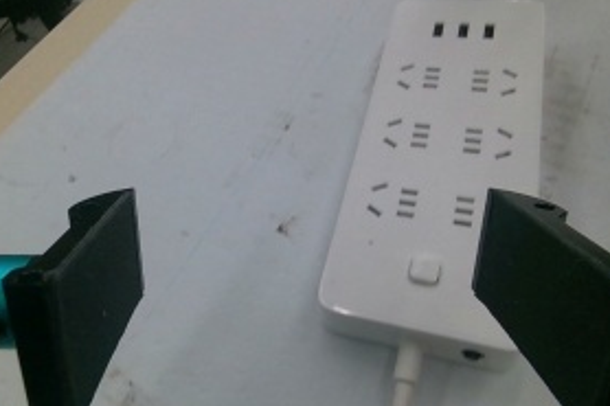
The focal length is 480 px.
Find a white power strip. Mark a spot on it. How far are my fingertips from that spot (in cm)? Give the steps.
Where the fingertips would meet: pixel (308, 221), depth ~ 11.2 cm
White power strip: pixel (450, 130), depth ~ 24.3 cm
Ahead = object depth - fingertip depth = 24.3 - 11.2 = 13.1 cm
Right of the fingertips ~ 8.5 cm
Down from the fingertips ~ -4.4 cm
Total distance = sqrt(ahead**2 + right**2 + down**2) = sqrt(13.1**2 + 8.5**2 + (-4.4)**2) = 16.2 cm
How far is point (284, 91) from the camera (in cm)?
32.6
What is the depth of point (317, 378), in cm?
22.0
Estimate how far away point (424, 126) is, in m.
0.248
